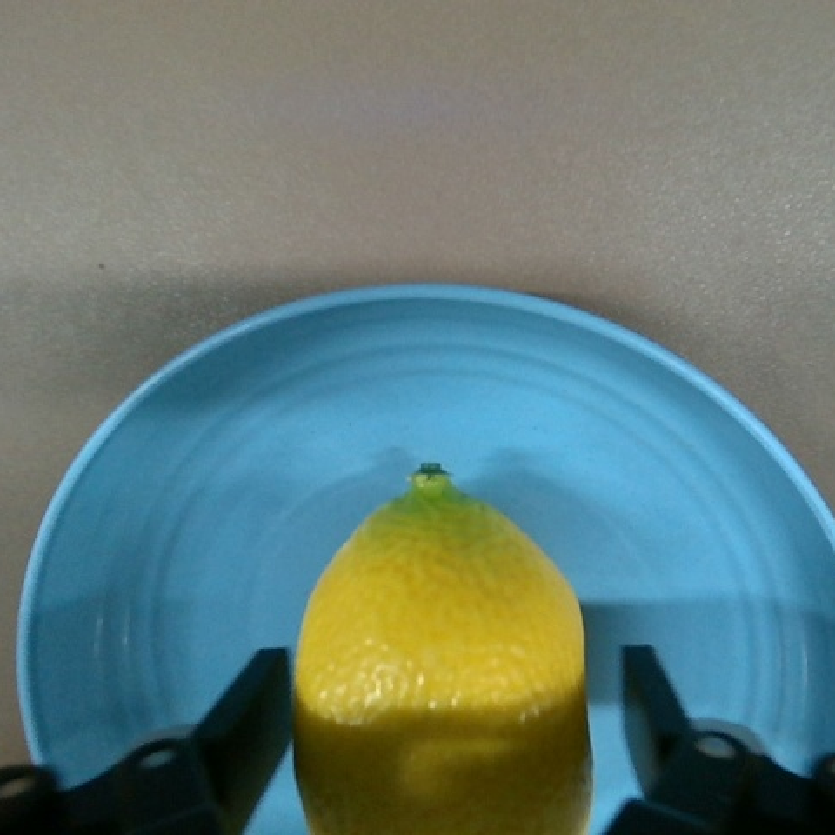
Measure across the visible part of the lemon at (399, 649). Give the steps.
Actual span ≈ 5.4 cm
Edge pixels: (298, 649), (585, 649)
Span in the image = 585 - 298 = 287 px
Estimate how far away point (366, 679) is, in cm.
11.3
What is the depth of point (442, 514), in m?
0.13
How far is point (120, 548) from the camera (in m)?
0.16
